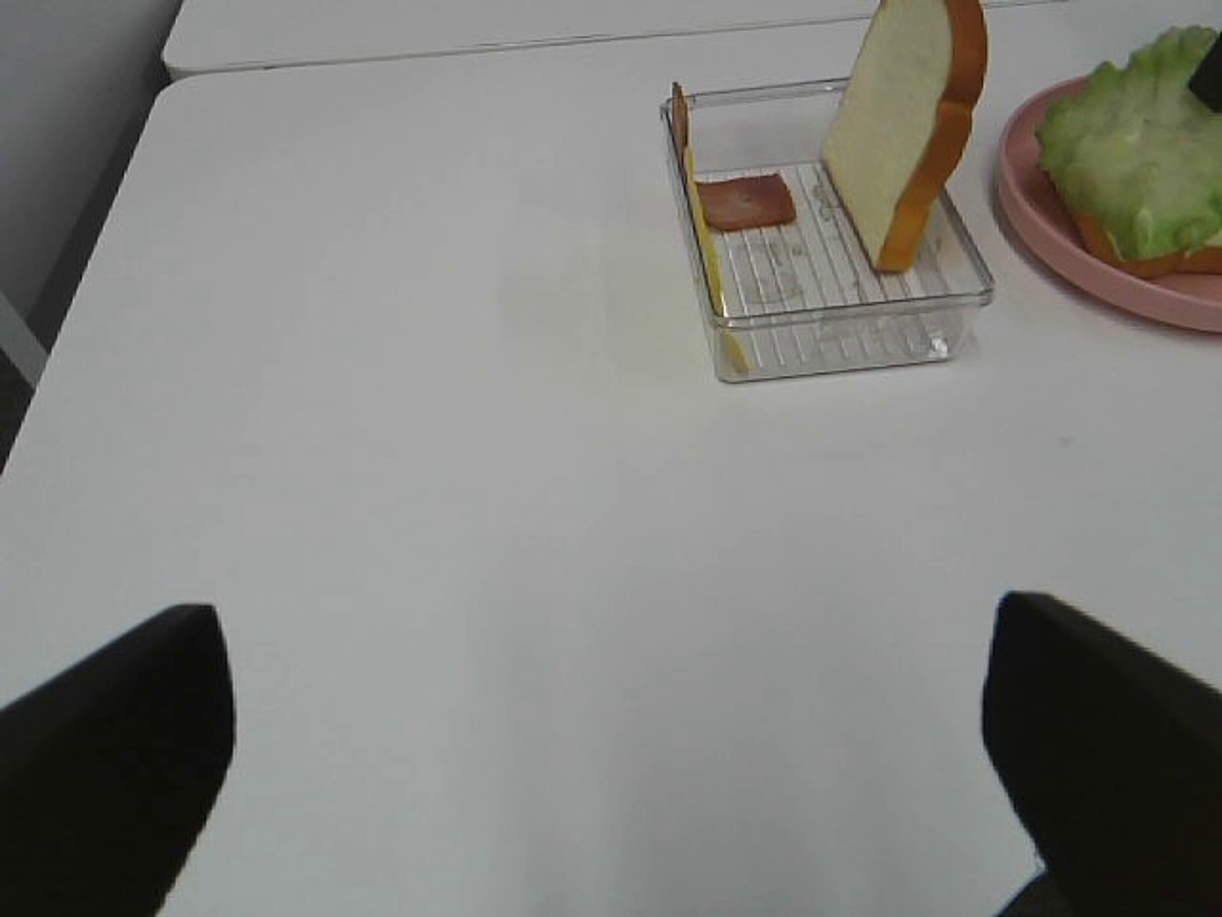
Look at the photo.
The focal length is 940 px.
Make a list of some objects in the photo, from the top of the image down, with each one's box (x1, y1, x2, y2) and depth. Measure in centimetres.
1. bread slice: [823, 0, 987, 271]; 48.0 cm
2. green lettuce: [1035, 27, 1222, 260]; 48.3 cm
3. pink plate: [997, 78, 1222, 332]; 53.9 cm
4. brown meat slice: [670, 82, 689, 159]; 51.3 cm
5. brown meat slice: [697, 174, 796, 231]; 55.6 cm
6. bread slice: [1071, 212, 1222, 279]; 50.3 cm

